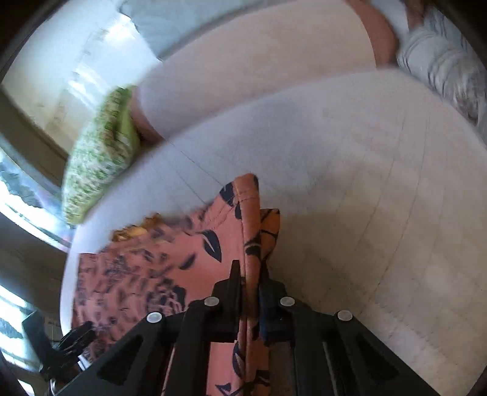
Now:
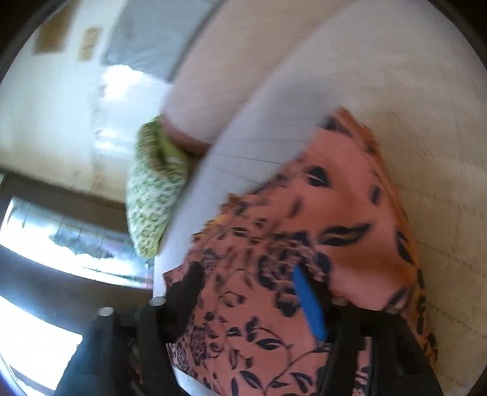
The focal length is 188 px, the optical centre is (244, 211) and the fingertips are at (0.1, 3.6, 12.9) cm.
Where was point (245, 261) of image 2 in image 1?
[141, 288]
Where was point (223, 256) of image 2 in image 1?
[131, 271]
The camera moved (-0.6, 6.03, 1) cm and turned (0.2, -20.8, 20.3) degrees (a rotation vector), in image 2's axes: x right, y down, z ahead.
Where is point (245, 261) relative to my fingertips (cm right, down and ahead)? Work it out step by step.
Match in image 1: (141, 288)
Lens distortion: too large to triangulate
Depth: about 20.6 cm
Right of the camera: about 0.2 cm
Down from the camera: about 5.7 cm
From the fingertips = (right, down, depth) - fingertips = (0.2, 5.7, 20.6) - (0.1, 3.6, 12.9) = (0.1, 2.1, 7.7) cm
Between the fingers? no
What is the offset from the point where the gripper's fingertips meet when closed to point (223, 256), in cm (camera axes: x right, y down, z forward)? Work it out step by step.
Match in image 1: (131, 271)
Lens distortion: too large to triangulate
Depth: about 24.9 cm
Right of the camera: about -2.7 cm
Down from the camera: about 6.2 cm
From the fingertips = (right, down, depth) - fingertips = (-2.7, 6.2, 24.9) - (0.1, 3.6, 12.9) = (-2.8, 2.6, 12.0) cm
Between the fingers? no
